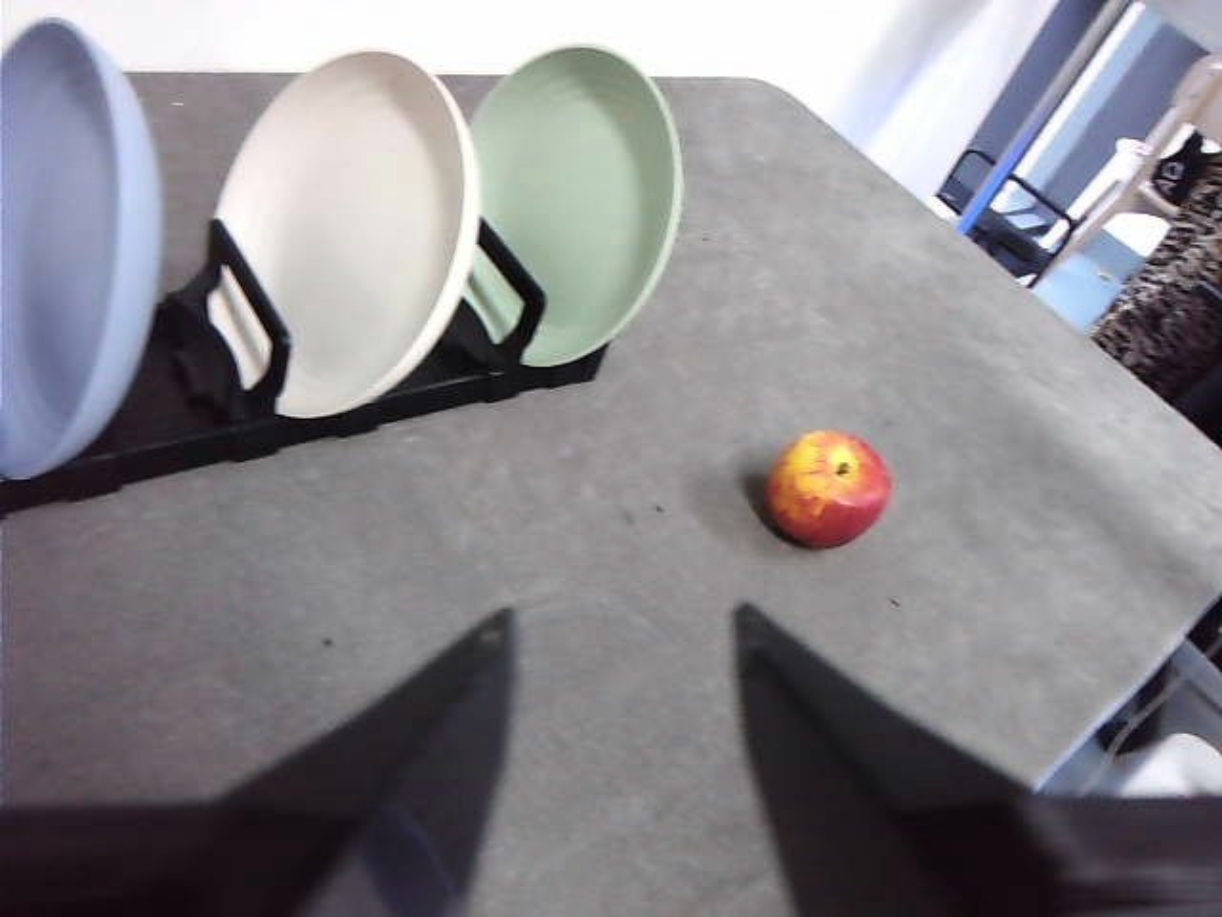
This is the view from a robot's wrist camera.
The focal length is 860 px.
**Planning a pinch grasp: is the apple at pixel [829, 482] narrower than the 3 cm finger gap?**
No

**Estimate how far from the lens the pale green plate at pixel [575, 132] is. (Unit: centimeters) A rough figure will do.**
57 cm

